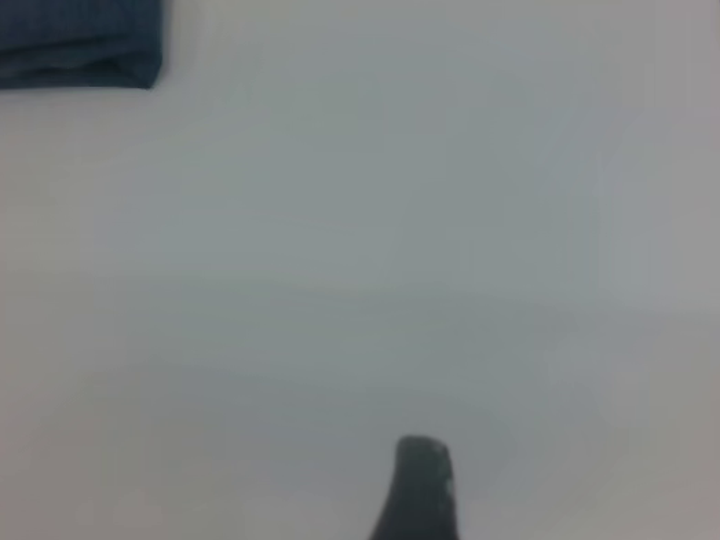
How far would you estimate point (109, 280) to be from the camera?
474 millimetres

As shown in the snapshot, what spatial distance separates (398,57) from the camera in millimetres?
565

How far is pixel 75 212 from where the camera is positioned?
19.69 inches

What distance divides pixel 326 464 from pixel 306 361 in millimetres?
58

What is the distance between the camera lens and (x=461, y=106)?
1.771 ft

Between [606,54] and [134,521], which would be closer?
[134,521]

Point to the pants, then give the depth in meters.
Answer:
(40, 7), 0.545 meters

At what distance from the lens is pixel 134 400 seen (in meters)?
0.432

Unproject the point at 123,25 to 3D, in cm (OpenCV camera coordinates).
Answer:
(-15.5, -16.0, 54.8)

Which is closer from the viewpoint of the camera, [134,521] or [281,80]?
[134,521]

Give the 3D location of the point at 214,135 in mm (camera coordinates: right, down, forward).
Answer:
(-93, -85, 531)

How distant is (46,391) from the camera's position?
1.431 feet

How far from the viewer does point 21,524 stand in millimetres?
401

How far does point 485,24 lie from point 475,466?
1.036 feet

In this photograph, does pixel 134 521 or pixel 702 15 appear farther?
pixel 702 15

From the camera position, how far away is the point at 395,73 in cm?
55.7

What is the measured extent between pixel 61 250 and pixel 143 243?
0.047 m

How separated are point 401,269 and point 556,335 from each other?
92mm
